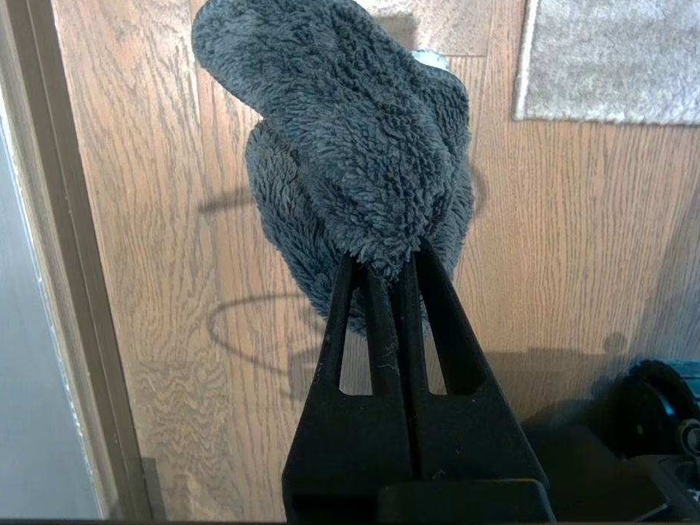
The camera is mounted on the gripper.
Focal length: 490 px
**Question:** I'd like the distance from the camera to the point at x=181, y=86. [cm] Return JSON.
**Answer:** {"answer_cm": 43.3}

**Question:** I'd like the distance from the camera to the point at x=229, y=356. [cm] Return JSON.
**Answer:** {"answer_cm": 54.4}

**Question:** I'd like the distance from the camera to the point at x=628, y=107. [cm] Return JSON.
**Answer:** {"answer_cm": 43.4}

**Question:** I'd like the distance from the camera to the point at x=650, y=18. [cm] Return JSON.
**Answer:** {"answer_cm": 40.7}

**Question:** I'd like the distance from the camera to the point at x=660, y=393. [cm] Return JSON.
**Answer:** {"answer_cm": 47.5}

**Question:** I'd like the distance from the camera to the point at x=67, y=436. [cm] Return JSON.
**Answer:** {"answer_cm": 47.2}

